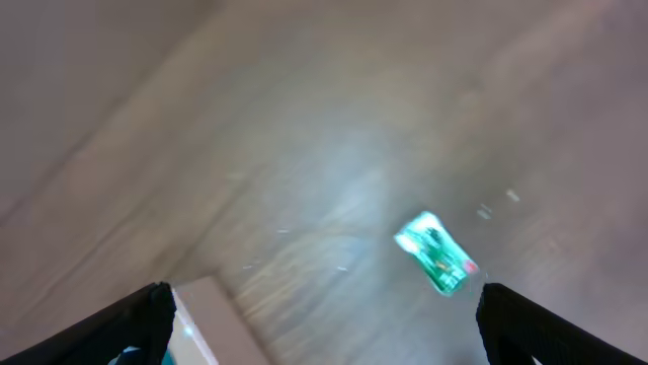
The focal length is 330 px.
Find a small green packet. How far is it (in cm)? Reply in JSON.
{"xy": [435, 252], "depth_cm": 40.1}
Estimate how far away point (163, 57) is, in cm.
53.4
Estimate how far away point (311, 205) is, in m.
0.467
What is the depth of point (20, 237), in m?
0.570
